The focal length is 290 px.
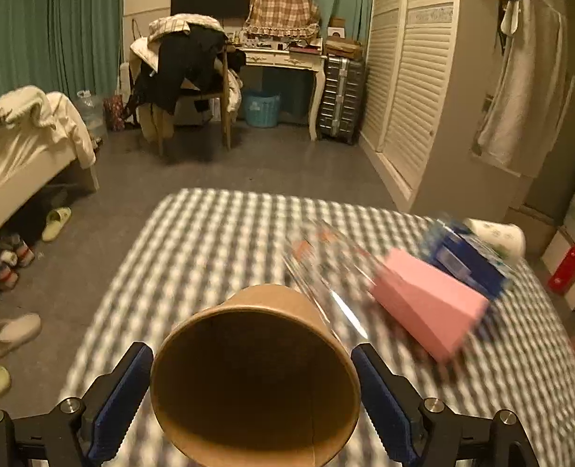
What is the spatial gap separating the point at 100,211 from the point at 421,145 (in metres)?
1.608

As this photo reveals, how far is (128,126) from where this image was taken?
7.293 feet

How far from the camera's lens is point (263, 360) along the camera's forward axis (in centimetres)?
14.4

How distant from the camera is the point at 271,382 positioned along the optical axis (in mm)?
142

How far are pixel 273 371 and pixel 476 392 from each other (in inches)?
7.69

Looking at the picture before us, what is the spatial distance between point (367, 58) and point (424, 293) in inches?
101.86

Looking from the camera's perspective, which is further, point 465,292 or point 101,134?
point 101,134

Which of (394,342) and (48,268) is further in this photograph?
(48,268)

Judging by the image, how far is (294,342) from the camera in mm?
142

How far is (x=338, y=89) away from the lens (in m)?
2.006

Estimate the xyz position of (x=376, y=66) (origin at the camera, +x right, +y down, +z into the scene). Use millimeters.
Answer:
(726, -1318, 1923)

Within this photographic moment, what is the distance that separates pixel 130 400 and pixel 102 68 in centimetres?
338.0

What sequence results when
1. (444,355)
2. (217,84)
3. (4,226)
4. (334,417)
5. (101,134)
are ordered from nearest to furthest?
(334,417)
(444,355)
(4,226)
(217,84)
(101,134)

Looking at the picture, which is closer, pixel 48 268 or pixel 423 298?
pixel 423 298

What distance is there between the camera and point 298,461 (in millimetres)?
88

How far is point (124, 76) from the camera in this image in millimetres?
1980

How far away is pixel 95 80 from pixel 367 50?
271.8 centimetres

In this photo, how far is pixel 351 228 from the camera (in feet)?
1.162

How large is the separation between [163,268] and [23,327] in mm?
835

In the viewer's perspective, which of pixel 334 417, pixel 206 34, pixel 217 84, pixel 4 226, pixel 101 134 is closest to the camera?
pixel 334 417

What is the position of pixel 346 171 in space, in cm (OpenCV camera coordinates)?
(38.3, -40.4, 183.1)

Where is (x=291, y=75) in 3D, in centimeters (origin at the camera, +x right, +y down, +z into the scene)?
(7.5, -136.7, 223.1)

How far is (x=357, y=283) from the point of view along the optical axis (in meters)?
0.278
